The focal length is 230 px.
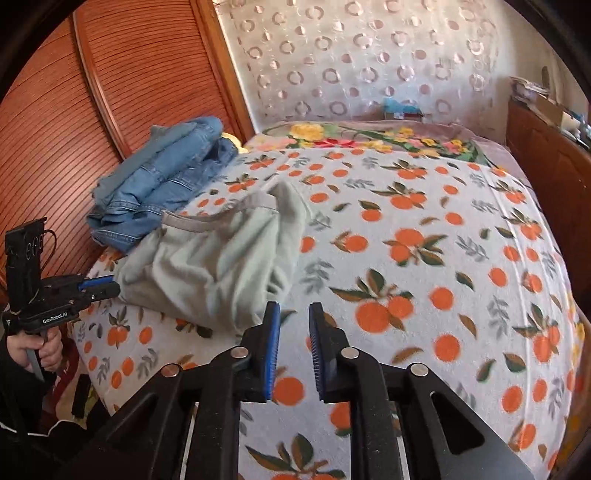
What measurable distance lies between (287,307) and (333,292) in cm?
3.8

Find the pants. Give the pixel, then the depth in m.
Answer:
(222, 259), 0.181 m

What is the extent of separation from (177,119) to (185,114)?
0.059 m

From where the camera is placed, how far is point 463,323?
0.128 m

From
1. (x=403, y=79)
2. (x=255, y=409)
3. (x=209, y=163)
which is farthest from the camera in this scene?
(x=403, y=79)

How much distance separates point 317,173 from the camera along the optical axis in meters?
0.306

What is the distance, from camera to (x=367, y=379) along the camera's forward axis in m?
0.060

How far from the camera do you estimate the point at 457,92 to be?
1097 millimetres

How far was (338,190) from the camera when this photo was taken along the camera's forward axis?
0.267 metres

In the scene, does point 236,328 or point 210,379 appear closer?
point 210,379

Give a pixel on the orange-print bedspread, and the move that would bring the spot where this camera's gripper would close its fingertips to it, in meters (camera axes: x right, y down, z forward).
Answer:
(425, 259), offset (0.113, -0.030, 0.045)

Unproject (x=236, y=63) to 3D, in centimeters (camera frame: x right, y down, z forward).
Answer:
(-54.7, -179.7, 157.3)

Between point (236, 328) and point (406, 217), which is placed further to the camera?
point (406, 217)

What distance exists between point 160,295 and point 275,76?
2.154m

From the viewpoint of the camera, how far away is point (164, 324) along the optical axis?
0.626 feet

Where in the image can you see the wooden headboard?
[92,92]

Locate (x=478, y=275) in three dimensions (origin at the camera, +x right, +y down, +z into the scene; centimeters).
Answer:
(15.8, 2.0, 14.7)

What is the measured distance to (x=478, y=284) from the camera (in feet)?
0.465

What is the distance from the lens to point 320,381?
68 mm

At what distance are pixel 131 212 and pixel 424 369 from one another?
0.397 metres
